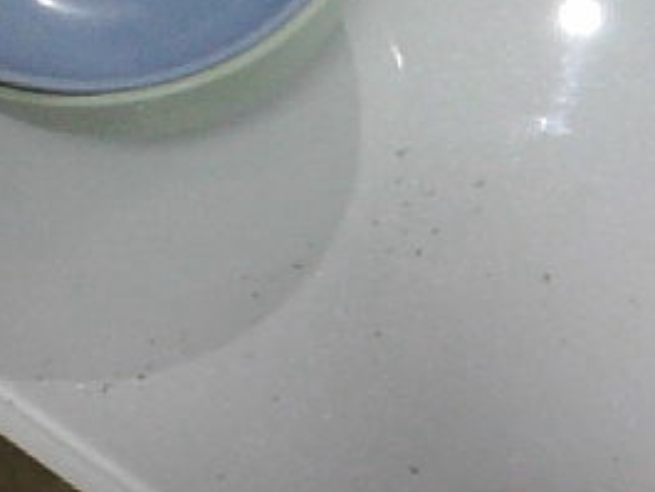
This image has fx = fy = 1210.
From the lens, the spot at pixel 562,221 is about 321 mm away.
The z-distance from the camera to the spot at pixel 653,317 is 308 mm.
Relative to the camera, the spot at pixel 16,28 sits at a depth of 324 mm.
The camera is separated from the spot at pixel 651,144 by 327 mm.
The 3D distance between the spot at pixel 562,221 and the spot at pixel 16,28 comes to 150 mm.
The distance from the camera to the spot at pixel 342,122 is 337 mm.
